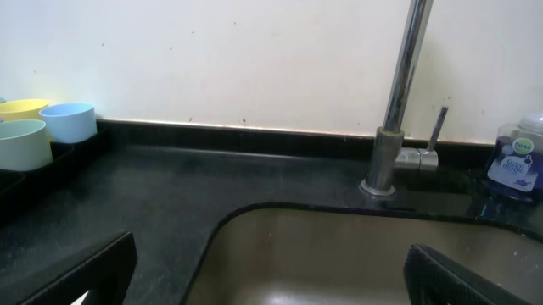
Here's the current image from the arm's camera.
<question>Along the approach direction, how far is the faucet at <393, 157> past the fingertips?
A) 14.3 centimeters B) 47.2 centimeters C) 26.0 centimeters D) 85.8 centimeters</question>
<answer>C</answer>
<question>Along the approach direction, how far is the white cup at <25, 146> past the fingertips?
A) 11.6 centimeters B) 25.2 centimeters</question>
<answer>B</answer>
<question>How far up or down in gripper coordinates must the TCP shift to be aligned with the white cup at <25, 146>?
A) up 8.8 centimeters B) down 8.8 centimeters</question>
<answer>B</answer>
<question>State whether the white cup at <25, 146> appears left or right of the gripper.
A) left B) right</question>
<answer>A</answer>
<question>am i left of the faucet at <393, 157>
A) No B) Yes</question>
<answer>B</answer>
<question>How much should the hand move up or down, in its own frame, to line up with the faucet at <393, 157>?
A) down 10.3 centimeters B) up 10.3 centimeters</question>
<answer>A</answer>
